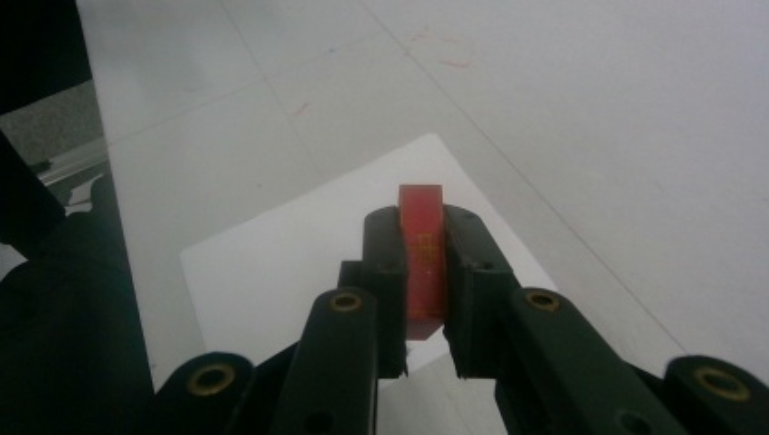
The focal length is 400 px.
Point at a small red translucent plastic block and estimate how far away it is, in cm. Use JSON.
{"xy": [419, 203], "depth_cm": 10.4}
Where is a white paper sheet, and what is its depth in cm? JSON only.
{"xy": [260, 269], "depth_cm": 19.2}
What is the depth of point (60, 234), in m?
0.292
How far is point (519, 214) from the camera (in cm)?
19.4
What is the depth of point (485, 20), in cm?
27.3
